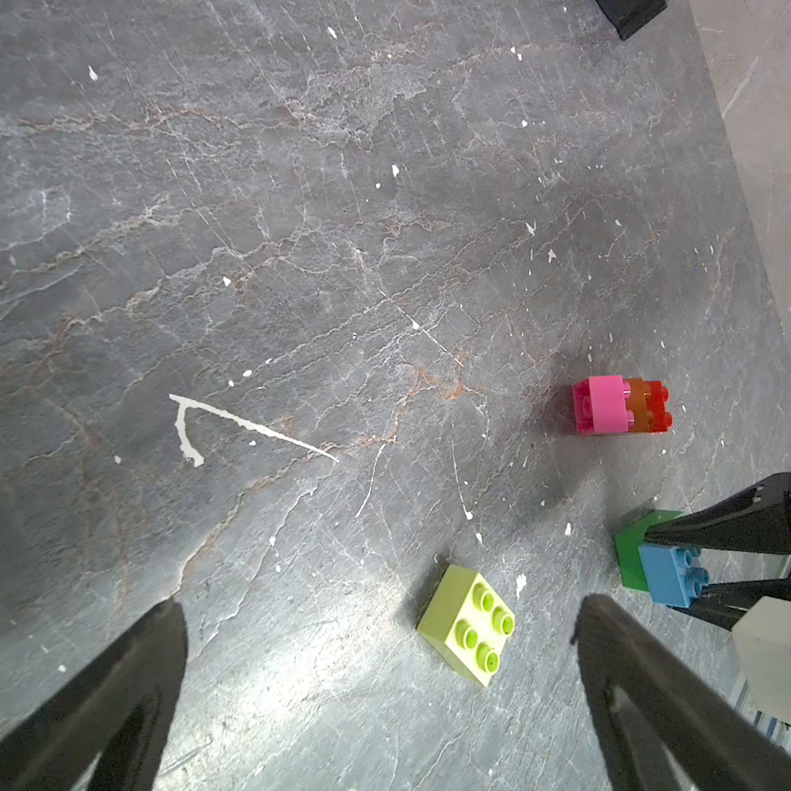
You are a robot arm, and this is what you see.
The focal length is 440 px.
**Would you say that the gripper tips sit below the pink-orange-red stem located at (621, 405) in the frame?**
Yes

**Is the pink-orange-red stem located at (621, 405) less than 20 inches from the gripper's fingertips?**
Yes

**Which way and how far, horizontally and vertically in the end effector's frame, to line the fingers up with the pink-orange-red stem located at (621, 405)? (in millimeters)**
140 millimeters right, 42 millimeters down

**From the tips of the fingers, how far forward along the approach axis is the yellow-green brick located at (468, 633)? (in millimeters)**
59 millimeters

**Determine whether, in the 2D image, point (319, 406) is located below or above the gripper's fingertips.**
Above

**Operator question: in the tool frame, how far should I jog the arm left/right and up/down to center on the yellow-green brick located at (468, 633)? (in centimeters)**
3.7 centimeters right, 8.7 centimeters down

